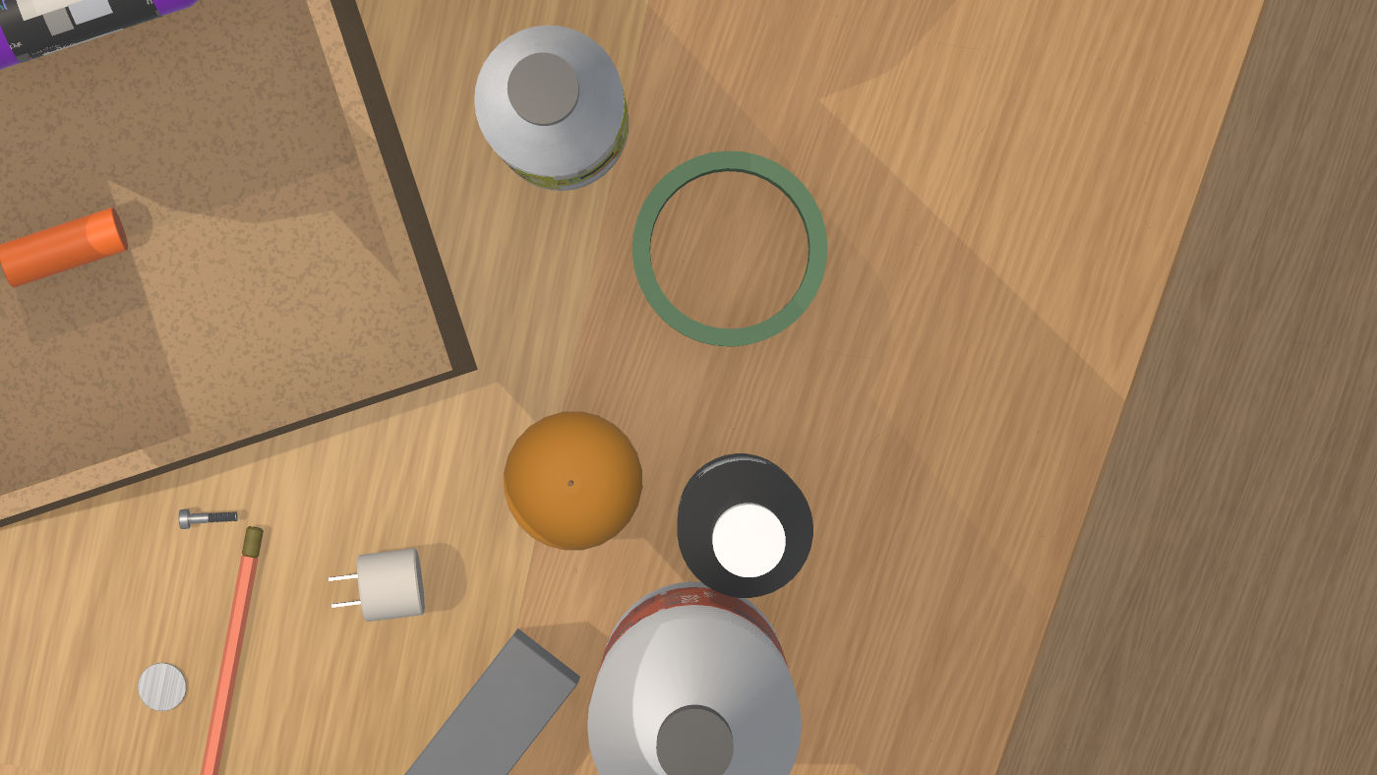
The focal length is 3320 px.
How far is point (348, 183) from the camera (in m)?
1.589
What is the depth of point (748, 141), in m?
1.593
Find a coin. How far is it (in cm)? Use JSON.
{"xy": [161, 686], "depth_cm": 159.2}
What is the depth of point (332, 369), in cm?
159.0
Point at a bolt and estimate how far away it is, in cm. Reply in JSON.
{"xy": [204, 517], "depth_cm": 158.6}
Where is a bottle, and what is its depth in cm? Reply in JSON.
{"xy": [693, 689], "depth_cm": 131.5}
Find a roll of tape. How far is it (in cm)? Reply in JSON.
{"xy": [734, 165], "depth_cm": 156.9}
